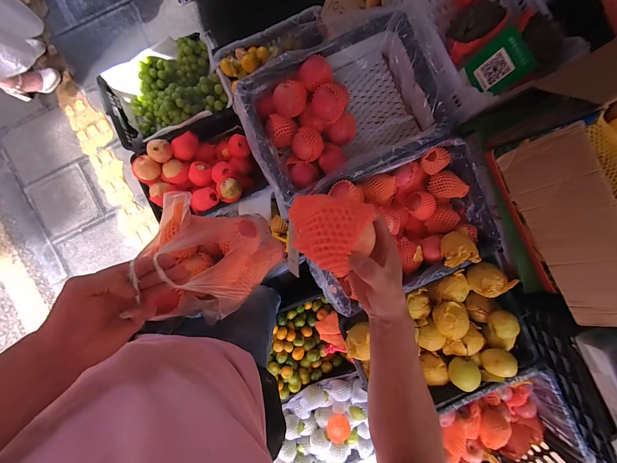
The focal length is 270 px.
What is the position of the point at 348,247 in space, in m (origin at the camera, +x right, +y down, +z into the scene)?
(0.042, 0.017, 0.284)

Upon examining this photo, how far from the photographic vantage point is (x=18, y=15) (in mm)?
1040

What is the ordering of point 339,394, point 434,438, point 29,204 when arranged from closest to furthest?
1. point 434,438
2. point 339,394
3. point 29,204

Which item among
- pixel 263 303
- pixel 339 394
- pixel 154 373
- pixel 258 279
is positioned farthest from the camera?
pixel 339 394

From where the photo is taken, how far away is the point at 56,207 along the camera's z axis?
1.306 metres

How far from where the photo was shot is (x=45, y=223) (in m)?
1.294

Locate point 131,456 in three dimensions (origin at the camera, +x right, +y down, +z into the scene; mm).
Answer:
(-138, 176, 208)

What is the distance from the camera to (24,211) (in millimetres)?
1298

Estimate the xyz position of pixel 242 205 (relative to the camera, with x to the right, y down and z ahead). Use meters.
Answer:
(-0.273, -0.109, 1.101)

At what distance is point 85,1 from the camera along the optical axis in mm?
1314

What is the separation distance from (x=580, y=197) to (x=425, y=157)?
0.342 meters

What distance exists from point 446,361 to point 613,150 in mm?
639

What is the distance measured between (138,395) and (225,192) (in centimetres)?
82.2

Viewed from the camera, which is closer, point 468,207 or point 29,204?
point 468,207

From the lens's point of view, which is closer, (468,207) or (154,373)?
(154,373)

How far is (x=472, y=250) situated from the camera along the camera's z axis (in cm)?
71.5

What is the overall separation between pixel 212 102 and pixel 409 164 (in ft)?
2.549

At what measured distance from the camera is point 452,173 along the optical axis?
2.609 ft

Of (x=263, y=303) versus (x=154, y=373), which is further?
(x=263, y=303)

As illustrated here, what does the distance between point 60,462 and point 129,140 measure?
45.61 inches

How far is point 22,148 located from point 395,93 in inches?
67.45

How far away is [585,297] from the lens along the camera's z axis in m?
0.634

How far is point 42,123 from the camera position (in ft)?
4.210
